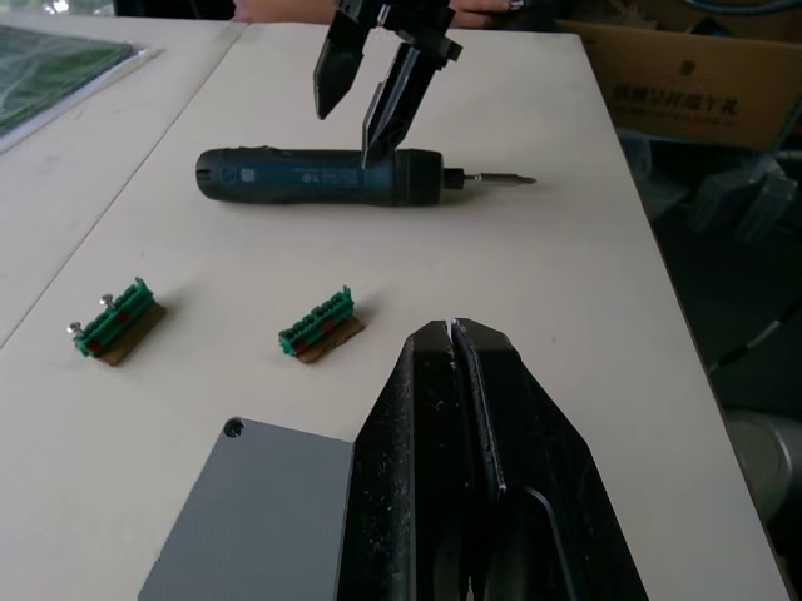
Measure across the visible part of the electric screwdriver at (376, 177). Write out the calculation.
Physical size ≈ 24.1 cm
Edges: (196, 174), (533, 180)
Size in the image = √((533 - 196)² + (180 - 174)²) = 337 px
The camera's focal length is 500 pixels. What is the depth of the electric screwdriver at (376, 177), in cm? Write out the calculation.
Depth = focal length · physical size / size in the image = 500 · 24.1 / 337 = 35.8 cm
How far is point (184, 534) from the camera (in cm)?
15.6
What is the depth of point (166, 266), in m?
0.317
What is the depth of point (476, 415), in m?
0.067
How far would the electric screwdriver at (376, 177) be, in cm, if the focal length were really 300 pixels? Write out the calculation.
Depth = focal length · physical size / size in the image = 300 · 24.1 / 337 = 21.5 cm
